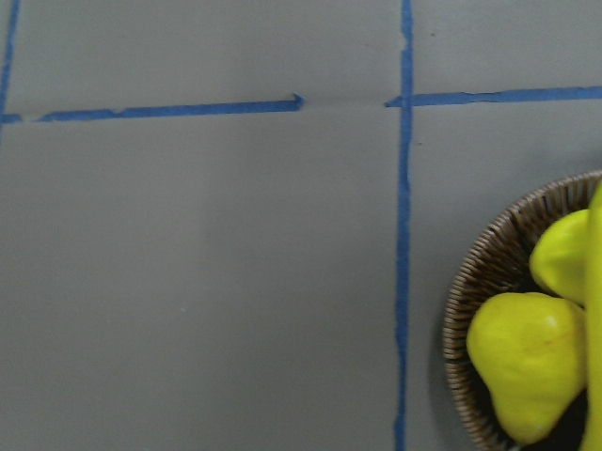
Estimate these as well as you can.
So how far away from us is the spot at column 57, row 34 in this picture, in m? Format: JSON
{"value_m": 0.438}
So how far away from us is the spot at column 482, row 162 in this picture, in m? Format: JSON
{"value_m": 0.346}
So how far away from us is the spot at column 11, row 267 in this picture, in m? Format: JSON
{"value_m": 0.408}
